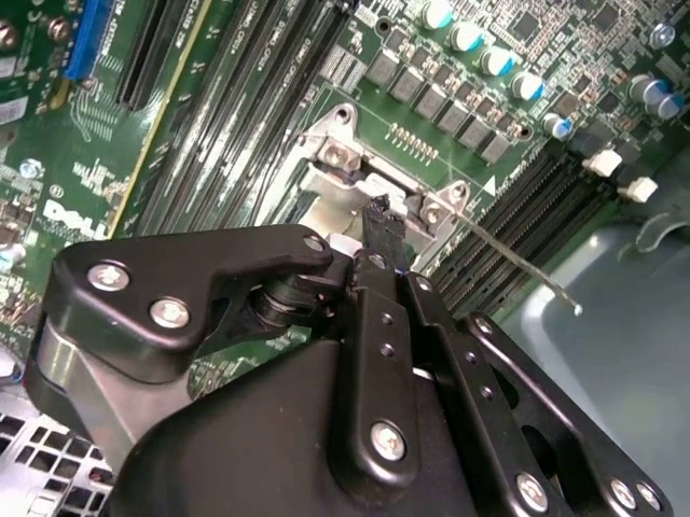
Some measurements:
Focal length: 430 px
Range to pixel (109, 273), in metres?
0.071 metres
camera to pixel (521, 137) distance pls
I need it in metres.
0.163 metres
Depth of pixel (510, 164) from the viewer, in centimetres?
16.8 centimetres
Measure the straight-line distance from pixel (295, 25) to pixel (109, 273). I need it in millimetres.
108 millimetres
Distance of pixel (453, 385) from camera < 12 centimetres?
yes
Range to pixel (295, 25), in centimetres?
14.1 centimetres
